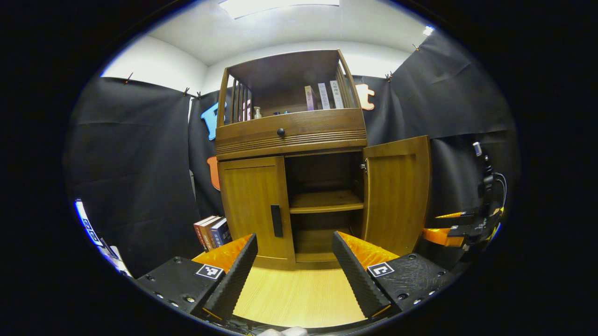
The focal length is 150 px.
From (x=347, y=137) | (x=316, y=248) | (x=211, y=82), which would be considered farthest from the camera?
(x=211, y=82)

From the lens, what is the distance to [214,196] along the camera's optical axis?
3.291 feet

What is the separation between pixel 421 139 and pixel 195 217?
1.326m

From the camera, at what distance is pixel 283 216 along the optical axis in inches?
19.35

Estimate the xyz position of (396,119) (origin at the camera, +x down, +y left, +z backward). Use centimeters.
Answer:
(-45.8, -78.3, -91.8)

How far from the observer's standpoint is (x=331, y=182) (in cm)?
82.6

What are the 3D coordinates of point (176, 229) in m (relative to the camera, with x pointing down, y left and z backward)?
(0.471, 0.848, -0.717)

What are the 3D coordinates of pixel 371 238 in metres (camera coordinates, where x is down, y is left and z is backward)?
(0.248, -0.242, -0.393)

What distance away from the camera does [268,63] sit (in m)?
0.521

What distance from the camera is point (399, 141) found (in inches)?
10.35

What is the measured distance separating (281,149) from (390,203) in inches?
14.37

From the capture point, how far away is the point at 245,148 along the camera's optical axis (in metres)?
0.487

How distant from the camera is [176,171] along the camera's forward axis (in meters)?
0.813

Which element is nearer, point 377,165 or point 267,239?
point 377,165

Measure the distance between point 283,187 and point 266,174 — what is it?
7.6 cm

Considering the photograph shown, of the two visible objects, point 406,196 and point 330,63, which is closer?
point 406,196

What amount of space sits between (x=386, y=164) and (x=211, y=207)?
1.188m

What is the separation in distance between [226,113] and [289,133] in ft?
2.603

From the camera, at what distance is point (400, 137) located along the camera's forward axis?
930 millimetres

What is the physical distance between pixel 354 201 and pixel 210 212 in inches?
42.25

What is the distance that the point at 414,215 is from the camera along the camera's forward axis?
0.216 metres

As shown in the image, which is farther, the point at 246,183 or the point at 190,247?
the point at 190,247

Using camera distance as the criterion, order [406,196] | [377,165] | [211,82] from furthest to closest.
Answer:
[211,82]
[377,165]
[406,196]
